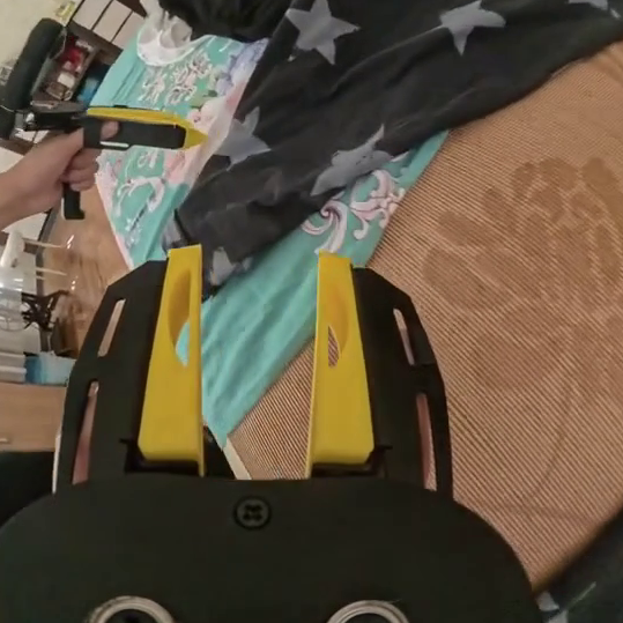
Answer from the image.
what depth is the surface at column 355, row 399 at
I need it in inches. ~3.0 inches
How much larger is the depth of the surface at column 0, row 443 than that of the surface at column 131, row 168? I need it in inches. ~20.3 inches
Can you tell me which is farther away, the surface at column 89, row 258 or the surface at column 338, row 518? the surface at column 89, row 258
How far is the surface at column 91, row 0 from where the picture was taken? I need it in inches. ~57.4 inches
